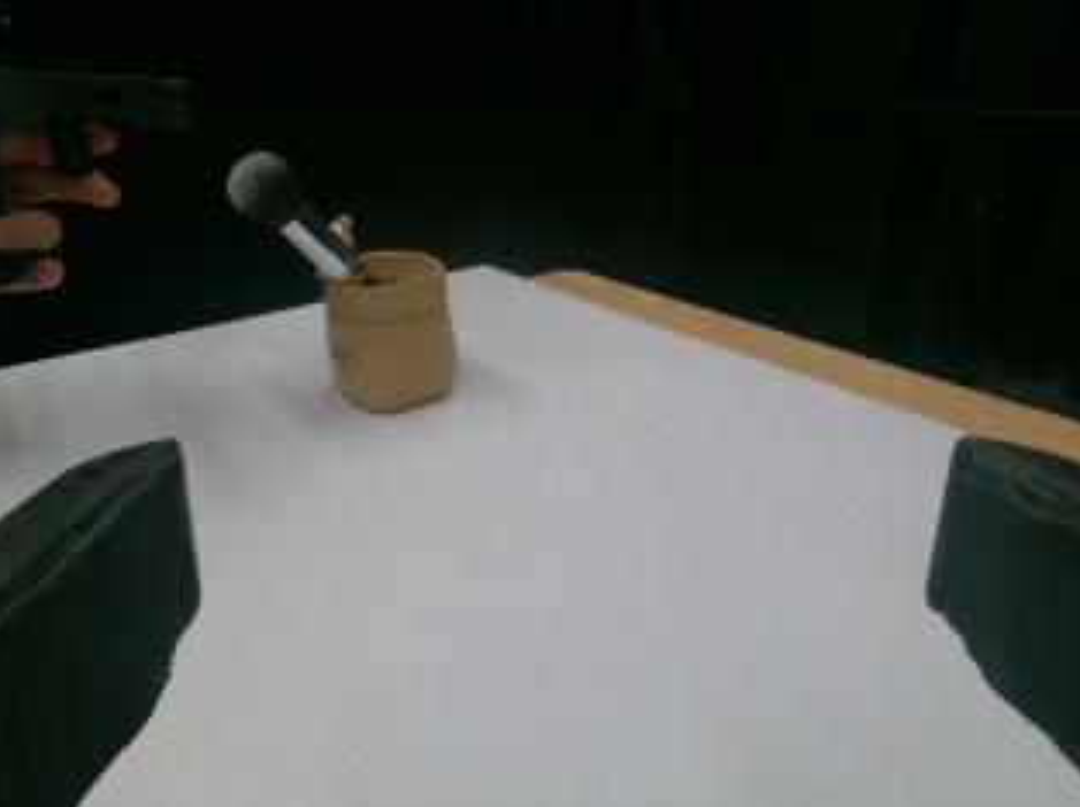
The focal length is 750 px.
Operator: The tan cup near [388, 319] width? Reply in plain English.
Robot: Looks like 7.0 cm.
Operator: What's the depth to the tan cup near [388, 319]? Reply in plain English.
Robot: It's roughly 41.5 cm from the lens.
